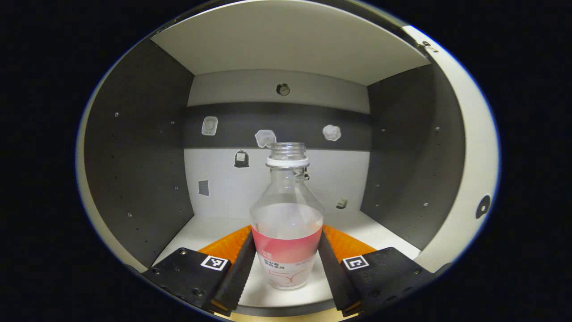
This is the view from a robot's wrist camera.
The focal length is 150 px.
Which sits in front relative to the camera, the spot at pixel (312, 236) or the spot at pixel (214, 230)?
=> the spot at pixel (312, 236)
How far away does the spot at pixel (214, 252) sit from the point where this was shot?
=> 0.077m
Camera-to-spot at pixel (279, 160) range?
=> 0.099m
How far is the spot at pixel (214, 252) located from the spot at pixel (195, 215)?
=> 0.308m
What distance separates the spot at pixel (312, 236) from the spot at pixel (307, 249)?
=> 0.016m
What's the depth of the spot at pixel (307, 249) in this frame?
=> 0.096m
